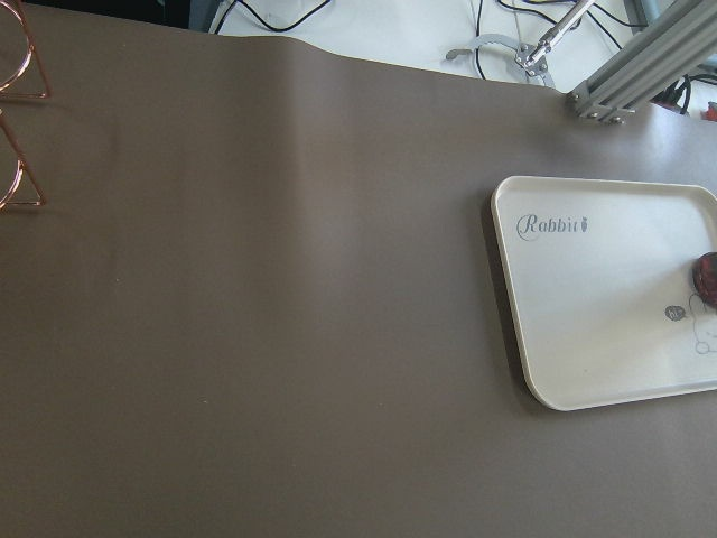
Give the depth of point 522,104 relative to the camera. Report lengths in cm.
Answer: 55.1
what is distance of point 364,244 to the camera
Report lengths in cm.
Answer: 44.3
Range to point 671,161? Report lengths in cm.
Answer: 60.1
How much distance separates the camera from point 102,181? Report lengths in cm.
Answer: 38.9
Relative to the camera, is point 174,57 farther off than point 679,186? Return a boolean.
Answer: False
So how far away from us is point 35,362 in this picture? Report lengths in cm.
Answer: 34.0
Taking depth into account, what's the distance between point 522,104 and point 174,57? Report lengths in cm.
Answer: 34.7
